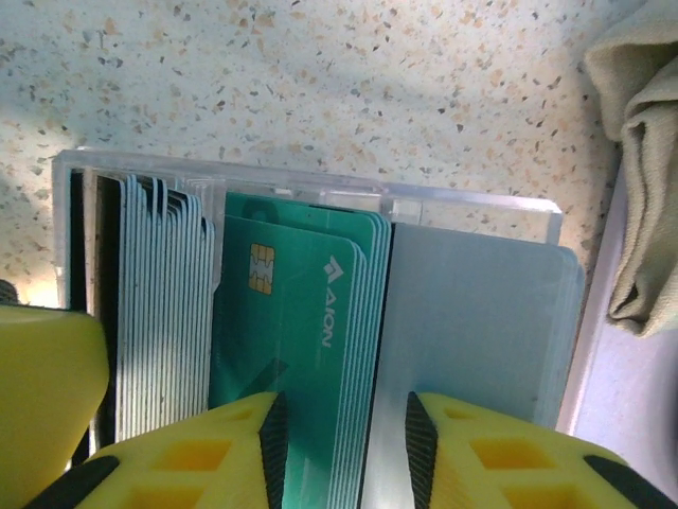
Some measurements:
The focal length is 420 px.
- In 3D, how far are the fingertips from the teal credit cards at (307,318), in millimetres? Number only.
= 25
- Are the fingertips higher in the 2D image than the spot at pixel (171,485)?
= yes
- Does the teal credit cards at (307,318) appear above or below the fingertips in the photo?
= above
